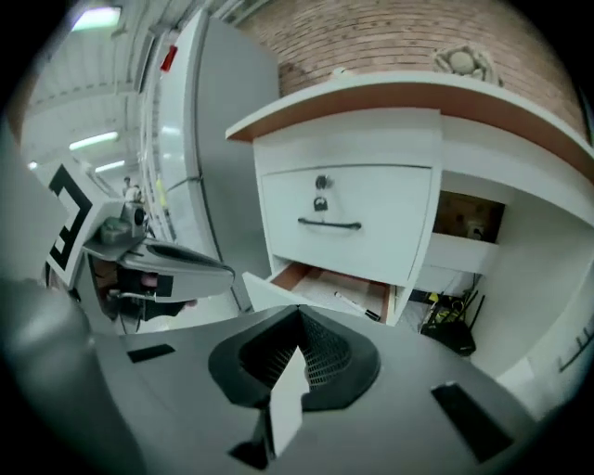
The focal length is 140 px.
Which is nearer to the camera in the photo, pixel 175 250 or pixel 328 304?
pixel 175 250

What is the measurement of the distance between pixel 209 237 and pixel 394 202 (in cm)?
55.5

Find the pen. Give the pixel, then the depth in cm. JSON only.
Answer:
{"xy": [358, 306], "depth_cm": 35.0}

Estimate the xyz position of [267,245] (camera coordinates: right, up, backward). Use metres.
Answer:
(-0.074, -0.022, -0.346)

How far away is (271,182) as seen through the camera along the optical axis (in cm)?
27.3

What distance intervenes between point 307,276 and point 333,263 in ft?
0.860

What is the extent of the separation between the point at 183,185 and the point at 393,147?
1.910ft

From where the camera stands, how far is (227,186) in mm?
504

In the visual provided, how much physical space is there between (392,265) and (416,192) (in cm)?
11.8

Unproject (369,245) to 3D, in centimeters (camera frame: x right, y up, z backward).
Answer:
(11.8, -1.4, -21.2)

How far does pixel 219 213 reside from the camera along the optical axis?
0.495 m

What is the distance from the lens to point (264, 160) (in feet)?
0.864

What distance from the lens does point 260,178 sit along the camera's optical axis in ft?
0.935

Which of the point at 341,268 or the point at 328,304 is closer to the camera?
the point at 341,268

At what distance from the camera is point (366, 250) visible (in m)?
0.217

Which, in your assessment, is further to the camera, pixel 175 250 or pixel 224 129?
pixel 224 129

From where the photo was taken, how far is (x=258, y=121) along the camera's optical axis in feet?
0.573

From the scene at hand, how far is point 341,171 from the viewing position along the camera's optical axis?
19.7 cm
